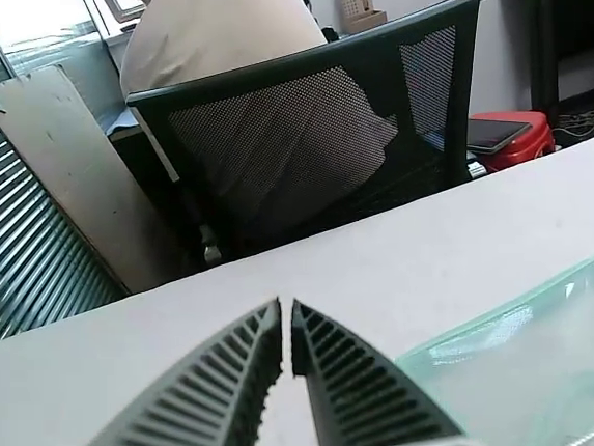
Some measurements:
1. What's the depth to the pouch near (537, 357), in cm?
29.6 cm
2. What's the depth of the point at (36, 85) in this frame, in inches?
43.4 in
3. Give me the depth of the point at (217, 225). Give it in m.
0.802 m
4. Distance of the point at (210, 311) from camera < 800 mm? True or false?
True
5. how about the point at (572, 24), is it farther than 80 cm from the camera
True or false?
True
